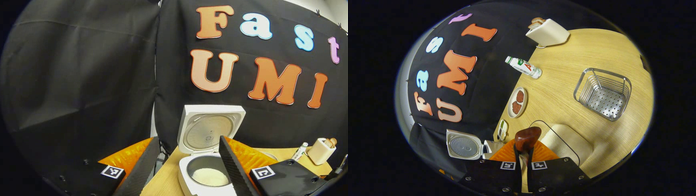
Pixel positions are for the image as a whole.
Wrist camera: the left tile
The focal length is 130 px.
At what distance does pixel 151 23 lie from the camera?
74.9 centimetres

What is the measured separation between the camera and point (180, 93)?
933 mm

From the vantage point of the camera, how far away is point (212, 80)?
0.792m

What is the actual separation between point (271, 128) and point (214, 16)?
3.197 ft

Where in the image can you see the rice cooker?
(207, 189)

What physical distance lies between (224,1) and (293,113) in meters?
1.036

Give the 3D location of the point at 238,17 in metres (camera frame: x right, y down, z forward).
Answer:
(0.411, -0.603, 0.609)

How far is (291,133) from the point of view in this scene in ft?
1.992

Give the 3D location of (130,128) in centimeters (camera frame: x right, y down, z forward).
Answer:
(-29.1, 23.4, 79.4)

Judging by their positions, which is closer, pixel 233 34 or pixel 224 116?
pixel 224 116

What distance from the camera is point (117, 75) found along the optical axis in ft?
2.007

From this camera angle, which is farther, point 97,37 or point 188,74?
point 188,74

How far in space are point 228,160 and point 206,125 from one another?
0.276 meters

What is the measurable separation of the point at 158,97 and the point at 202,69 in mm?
412

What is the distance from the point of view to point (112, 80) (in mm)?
584

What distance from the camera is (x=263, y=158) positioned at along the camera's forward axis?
83 mm

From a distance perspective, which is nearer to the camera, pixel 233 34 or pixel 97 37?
pixel 97 37

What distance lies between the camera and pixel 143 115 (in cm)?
91.0
